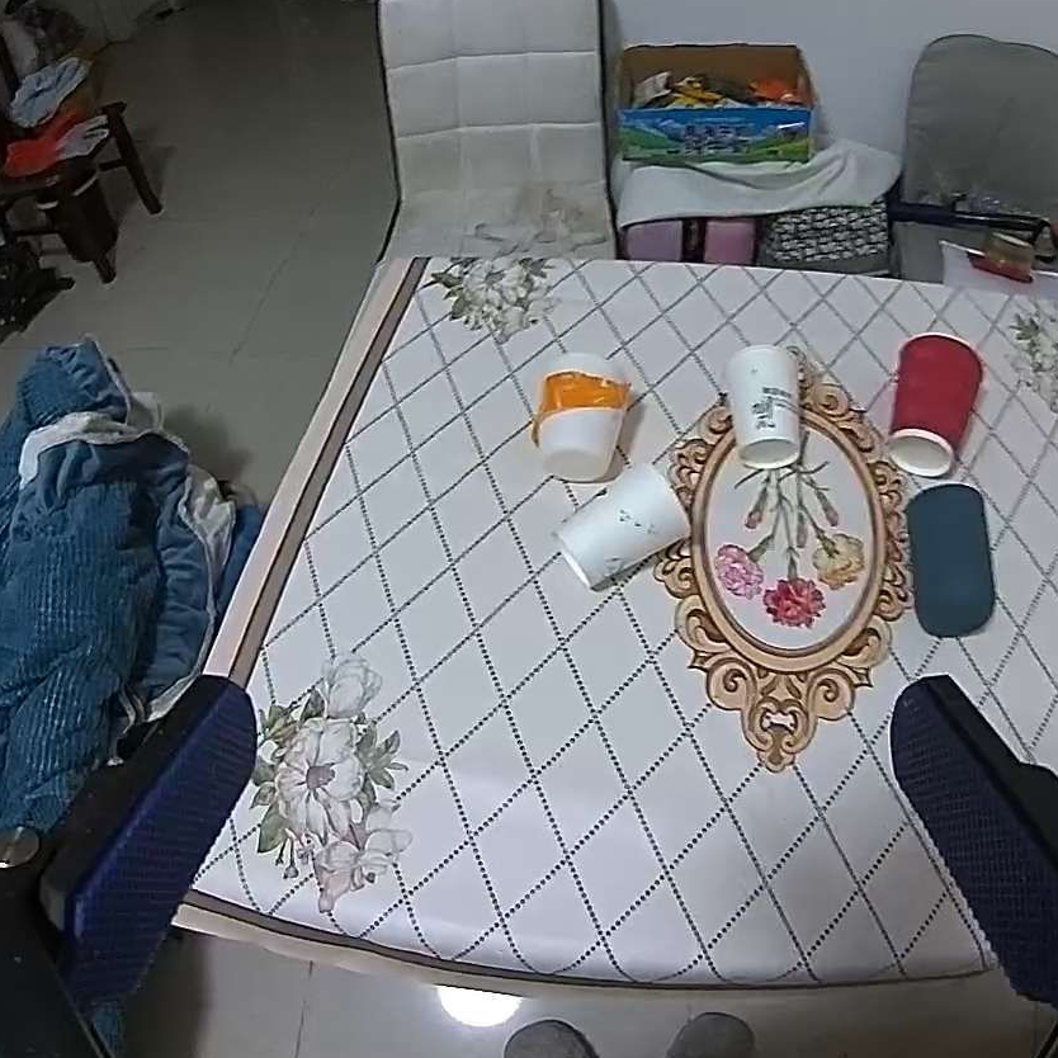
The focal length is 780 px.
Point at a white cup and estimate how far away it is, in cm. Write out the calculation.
Pixel: (637, 514)
Edge pixels: (565, 561), (673, 491)
Apparent size = √((673 − 565)² + (561 − 491)²) = 129 px
Actual size ≈ 9.9 cm
Distance from the camera = focal length × actual size ÷ apparent size = 780 × 9.9 ÷ 129 = 59.9 cm
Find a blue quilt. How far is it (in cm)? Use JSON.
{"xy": [38, 618], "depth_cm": 86.2}
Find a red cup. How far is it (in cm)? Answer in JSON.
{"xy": [940, 372], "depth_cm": 65.3}
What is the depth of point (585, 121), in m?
1.378
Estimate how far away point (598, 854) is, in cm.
49.4
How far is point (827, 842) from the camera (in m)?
0.484
